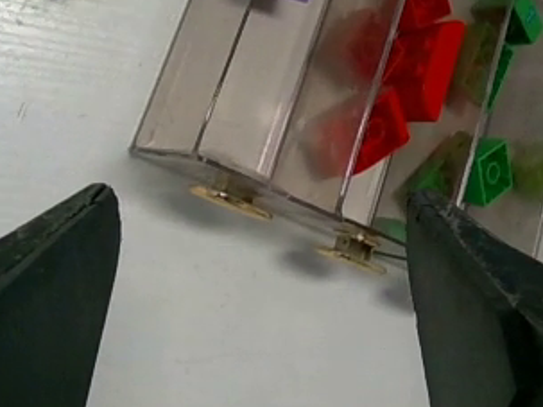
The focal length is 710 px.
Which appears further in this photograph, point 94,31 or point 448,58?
point 448,58

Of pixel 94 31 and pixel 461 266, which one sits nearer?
pixel 461 266

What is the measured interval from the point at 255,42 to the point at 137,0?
68 mm

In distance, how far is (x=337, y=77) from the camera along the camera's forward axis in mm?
355

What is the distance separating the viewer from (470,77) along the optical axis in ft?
1.282

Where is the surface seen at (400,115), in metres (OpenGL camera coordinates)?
(0.073, 0.050, -0.394)

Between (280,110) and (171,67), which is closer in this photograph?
(171,67)

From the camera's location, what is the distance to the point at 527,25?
0.441 metres

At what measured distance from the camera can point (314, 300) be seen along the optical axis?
39.9cm

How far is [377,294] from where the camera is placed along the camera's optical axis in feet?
1.405

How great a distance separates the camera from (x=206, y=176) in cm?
30.9

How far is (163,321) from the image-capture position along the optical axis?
0.344 meters

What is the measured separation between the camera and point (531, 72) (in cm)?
45.5

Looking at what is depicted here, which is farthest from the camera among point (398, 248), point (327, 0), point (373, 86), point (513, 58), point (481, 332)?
point (513, 58)

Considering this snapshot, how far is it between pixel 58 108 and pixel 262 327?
0.156 meters

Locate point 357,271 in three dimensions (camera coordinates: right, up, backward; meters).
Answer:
(0.050, -0.039, -0.416)

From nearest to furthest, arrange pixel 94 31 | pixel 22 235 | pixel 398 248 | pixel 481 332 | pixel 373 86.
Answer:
1. pixel 481 332
2. pixel 22 235
3. pixel 94 31
4. pixel 373 86
5. pixel 398 248

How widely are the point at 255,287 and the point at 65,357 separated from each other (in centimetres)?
25.7

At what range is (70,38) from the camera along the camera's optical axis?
0.302m

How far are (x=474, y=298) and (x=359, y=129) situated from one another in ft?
0.769

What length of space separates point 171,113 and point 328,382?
18.6 cm

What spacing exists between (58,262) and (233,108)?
0.249m

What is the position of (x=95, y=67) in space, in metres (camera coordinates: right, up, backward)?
(-0.078, 0.061, -0.310)
